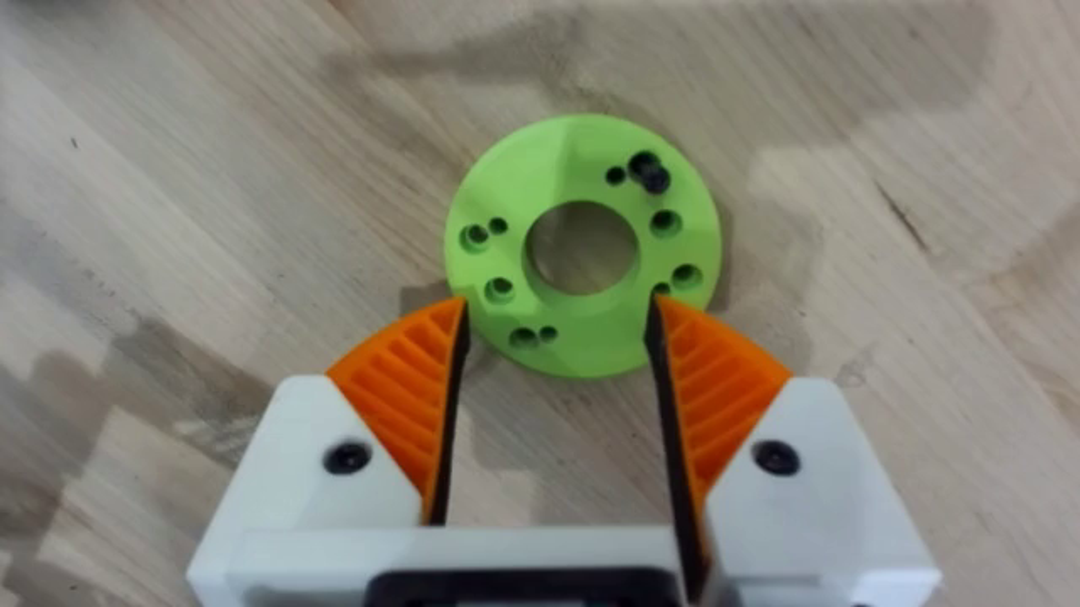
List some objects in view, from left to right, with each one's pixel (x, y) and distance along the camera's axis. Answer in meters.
green plastic ring: [539, 167]; 0.190 m
black screw: [647, 169]; 0.186 m
black screw: [780, 459]; 0.111 m

